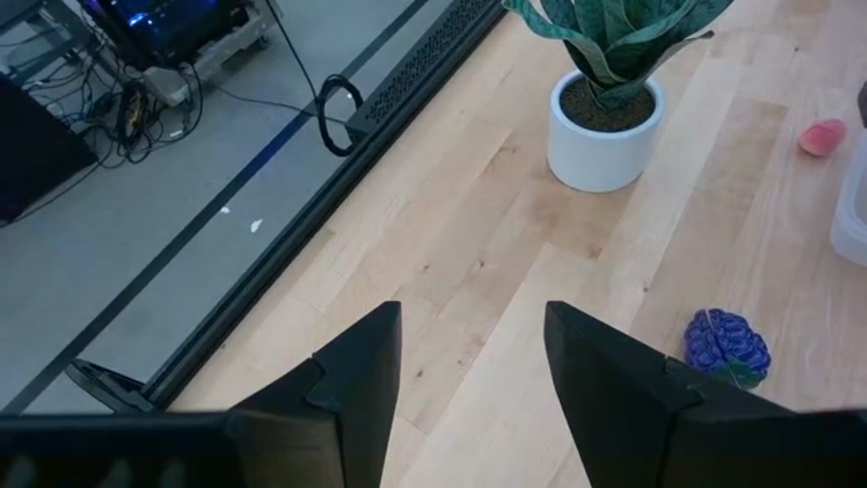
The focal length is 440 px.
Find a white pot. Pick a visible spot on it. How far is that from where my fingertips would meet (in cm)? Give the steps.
Where the fingertips would meet: pixel (477, 325), depth ≈ 11.0 cm
White pot: pixel (598, 160), depth ≈ 38.1 cm
Forward = object depth - fingertip depth = 38.1 - 11.0 = 27.1 cm
Right of the fingertips ≈ 13.0 cm
Down from the fingertips ≈ -9.6 cm
Total distance = √(forward² + right² + down²) = √(27.1² + 13.0² + (-9.6)²) = 31.6 cm
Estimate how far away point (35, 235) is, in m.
1.903
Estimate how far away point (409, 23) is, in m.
2.165
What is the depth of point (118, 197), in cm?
193.8
